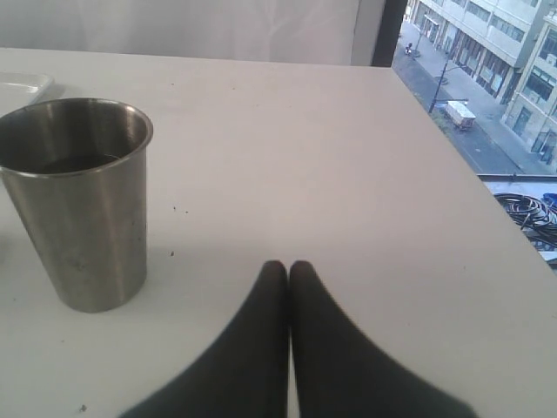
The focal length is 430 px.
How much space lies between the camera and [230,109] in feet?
1.872

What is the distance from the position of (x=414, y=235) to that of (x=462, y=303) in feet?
0.256

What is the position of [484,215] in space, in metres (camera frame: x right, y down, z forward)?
(0.205, 0.025, 0.428)

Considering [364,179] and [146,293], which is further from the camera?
[364,179]

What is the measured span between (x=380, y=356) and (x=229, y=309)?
249mm

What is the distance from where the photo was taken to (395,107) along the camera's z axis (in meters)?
0.624

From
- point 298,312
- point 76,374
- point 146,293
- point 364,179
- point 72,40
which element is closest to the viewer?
point 298,312

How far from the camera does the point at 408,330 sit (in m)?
0.309

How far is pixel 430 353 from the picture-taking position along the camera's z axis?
29.4 centimetres

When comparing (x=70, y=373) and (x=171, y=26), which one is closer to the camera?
(x=70, y=373)

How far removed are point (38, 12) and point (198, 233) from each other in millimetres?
569

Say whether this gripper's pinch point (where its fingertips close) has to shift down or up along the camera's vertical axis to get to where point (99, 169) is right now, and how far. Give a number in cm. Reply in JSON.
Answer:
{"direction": "up", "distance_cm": 4.5}

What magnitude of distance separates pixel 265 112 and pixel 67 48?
0.414 m

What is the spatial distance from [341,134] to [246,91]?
0.549 ft

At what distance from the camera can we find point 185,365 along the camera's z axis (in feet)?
0.894

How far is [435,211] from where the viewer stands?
42.8 cm

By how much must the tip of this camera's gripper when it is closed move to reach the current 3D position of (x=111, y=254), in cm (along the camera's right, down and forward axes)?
(-10.5, 0.6, 14.9)

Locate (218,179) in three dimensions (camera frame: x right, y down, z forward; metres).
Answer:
(-0.060, -0.011, 0.436)

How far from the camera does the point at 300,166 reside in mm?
470

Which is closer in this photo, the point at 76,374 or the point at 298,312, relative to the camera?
the point at 298,312

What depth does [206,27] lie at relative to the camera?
0.765 m

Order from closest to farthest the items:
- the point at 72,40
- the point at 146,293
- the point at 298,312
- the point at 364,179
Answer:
the point at 298,312 < the point at 146,293 < the point at 364,179 < the point at 72,40

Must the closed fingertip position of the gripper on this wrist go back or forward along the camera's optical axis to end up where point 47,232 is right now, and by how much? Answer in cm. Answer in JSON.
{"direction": "forward", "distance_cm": 12.6}

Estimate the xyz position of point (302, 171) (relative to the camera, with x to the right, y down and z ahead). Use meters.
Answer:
(0.027, -0.020, 0.463)

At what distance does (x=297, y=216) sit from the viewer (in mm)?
401

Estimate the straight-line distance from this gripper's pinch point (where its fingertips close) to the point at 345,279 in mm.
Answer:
232

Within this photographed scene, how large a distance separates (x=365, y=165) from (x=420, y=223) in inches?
4.03
